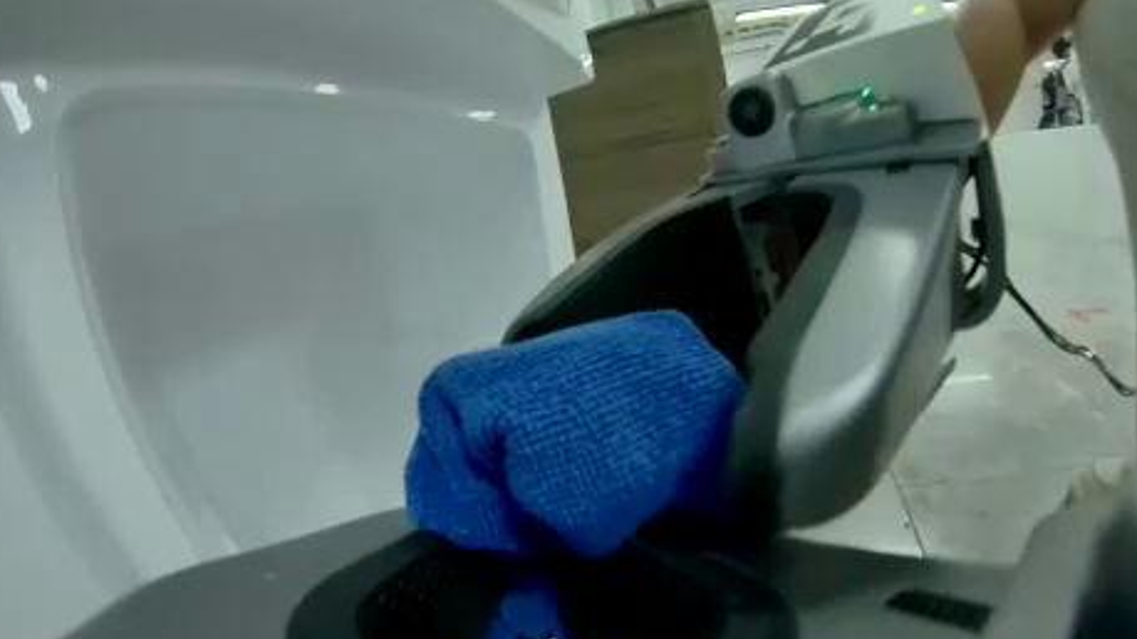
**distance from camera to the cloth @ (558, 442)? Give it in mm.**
57 mm.

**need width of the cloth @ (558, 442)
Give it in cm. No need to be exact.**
4 cm.

